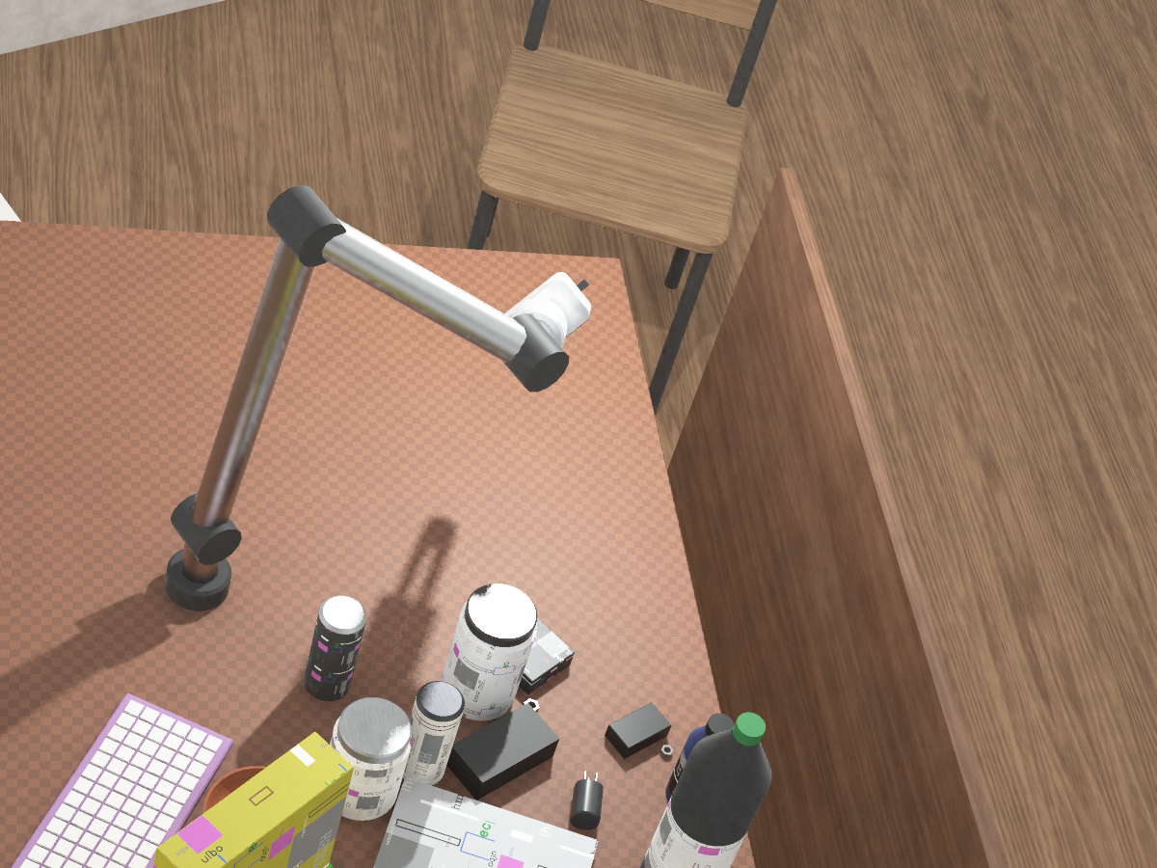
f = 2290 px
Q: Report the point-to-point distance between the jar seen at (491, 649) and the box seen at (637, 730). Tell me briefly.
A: The distance from the jar seen at (491, 649) to the box seen at (637, 730) is 0.2 meters.
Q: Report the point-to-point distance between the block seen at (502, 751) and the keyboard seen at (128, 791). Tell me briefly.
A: The distance from the block seen at (502, 751) to the keyboard seen at (128, 791) is 0.4 meters.
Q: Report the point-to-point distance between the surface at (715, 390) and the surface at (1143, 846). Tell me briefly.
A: The distance from the surface at (715, 390) to the surface at (1143, 846) is 1.1 meters.
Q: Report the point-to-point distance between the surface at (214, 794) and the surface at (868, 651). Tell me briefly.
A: The distance from the surface at (214, 794) to the surface at (868, 651) is 0.8 meters.
